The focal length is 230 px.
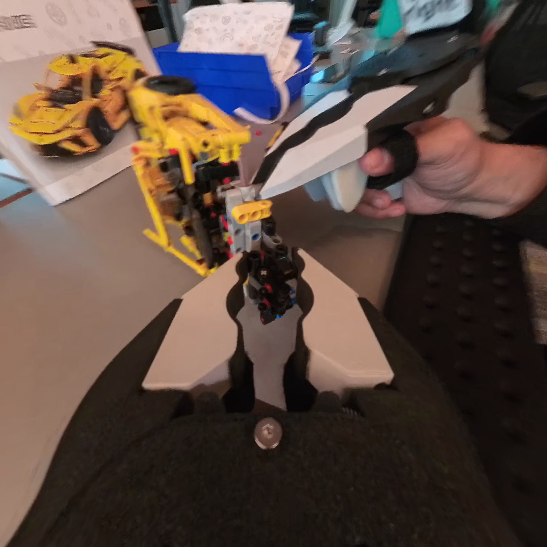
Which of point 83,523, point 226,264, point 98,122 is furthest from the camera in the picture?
point 98,122

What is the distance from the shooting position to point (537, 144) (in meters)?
0.229

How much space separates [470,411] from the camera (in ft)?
0.429

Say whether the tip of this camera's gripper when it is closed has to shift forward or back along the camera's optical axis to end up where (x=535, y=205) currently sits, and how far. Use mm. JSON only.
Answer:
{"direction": "forward", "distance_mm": 47}

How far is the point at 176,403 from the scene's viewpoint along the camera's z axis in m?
0.058

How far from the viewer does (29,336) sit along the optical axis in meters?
0.193

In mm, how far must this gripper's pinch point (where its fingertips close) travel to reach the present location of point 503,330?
169

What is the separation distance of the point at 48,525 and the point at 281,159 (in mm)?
147

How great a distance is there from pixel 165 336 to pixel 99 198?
13.55 inches

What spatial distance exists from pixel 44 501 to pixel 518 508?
0.595 ft

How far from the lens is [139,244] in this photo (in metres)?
0.259

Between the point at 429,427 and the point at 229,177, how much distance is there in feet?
0.498

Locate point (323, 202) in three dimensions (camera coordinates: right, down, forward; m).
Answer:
(0.064, -0.091, 0.294)

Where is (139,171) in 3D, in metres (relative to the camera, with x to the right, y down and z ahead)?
(-0.092, -0.070, 0.157)

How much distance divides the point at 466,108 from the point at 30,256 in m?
0.762

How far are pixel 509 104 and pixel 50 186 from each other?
1.351 metres

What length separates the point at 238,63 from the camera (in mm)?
412

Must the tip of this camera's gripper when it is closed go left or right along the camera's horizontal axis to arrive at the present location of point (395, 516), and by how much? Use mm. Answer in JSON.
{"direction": "right", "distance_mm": 21}

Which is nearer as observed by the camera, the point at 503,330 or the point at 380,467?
the point at 380,467

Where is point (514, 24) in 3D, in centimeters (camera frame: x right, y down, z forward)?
(85.4, -88.4, 81.5)

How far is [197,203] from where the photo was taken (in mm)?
150

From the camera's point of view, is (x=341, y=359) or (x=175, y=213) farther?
(x=175, y=213)

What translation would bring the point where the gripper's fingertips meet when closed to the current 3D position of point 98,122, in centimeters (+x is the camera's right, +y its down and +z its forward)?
(-25.2, -20.4, 17.9)

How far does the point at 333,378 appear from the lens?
66 millimetres

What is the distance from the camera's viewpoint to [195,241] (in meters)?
0.177

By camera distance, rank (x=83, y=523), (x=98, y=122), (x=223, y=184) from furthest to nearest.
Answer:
(x=98, y=122)
(x=223, y=184)
(x=83, y=523)

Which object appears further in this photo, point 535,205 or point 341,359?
point 535,205
